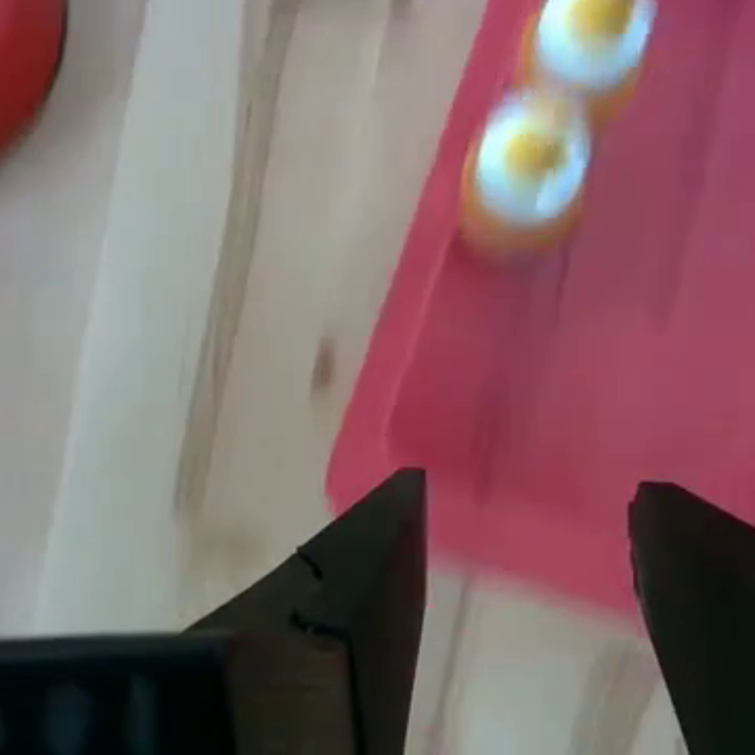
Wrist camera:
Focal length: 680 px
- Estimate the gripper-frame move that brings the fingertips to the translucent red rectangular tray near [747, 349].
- right by 3.8 inches / down by 0.9 inches / forward by 6.4 inches
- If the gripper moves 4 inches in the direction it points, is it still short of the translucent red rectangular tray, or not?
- yes
